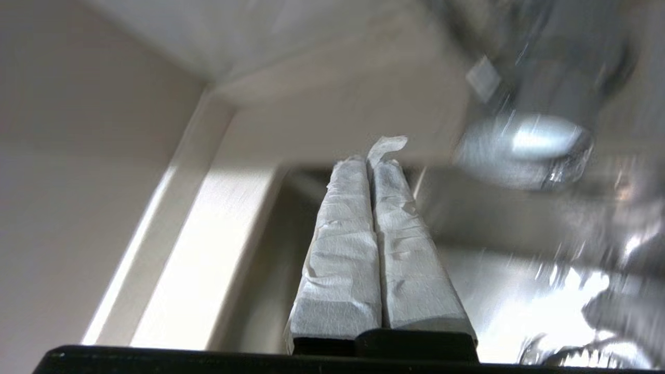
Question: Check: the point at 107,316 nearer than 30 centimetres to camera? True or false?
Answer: false

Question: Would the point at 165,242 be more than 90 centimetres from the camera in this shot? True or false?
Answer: false

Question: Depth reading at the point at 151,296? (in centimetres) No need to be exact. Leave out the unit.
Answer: 48

